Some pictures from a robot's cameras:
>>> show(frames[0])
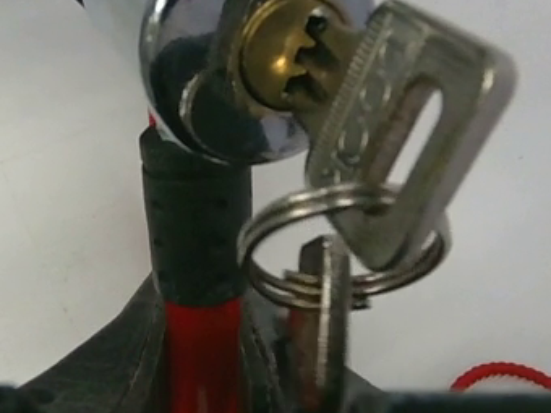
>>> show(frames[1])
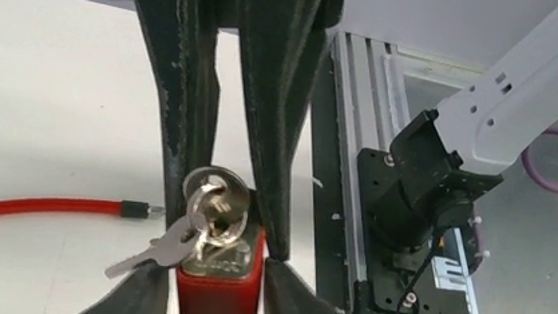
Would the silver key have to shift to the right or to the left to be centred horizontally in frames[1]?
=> right
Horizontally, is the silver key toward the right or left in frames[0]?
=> right
